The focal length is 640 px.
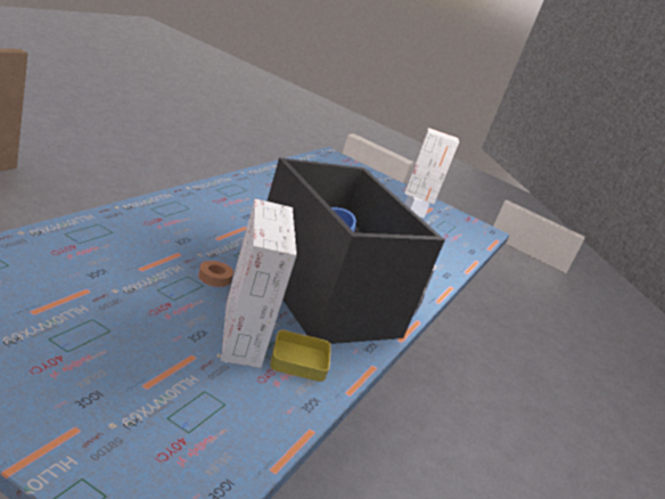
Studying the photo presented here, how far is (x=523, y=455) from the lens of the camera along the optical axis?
2282 millimetres

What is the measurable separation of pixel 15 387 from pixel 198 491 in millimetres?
276

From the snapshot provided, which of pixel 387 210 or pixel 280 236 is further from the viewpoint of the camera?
pixel 387 210

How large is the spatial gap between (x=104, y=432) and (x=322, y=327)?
401mm

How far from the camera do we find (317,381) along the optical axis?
1035 millimetres

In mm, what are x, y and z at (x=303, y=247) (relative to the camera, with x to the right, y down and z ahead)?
(-52, -3, 1158)

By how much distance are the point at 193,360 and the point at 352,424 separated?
1.28m

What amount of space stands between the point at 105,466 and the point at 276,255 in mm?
346

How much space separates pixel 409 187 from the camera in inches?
67.37

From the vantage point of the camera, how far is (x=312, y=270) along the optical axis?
1129 mm

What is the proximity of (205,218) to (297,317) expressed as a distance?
38.3 cm

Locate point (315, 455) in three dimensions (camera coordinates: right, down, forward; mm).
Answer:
(-51, 638, 1994)

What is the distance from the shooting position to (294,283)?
1184 millimetres

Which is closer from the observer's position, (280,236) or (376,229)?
(280,236)

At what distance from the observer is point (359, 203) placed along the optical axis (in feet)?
4.41

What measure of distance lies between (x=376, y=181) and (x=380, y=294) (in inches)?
10.71

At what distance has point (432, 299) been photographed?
140.6cm

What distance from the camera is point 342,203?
1.36 meters

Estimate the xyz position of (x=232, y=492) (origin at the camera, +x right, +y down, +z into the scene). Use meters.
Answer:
(-0.122, 0.299, 0.796)

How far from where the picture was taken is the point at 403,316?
119.1 centimetres
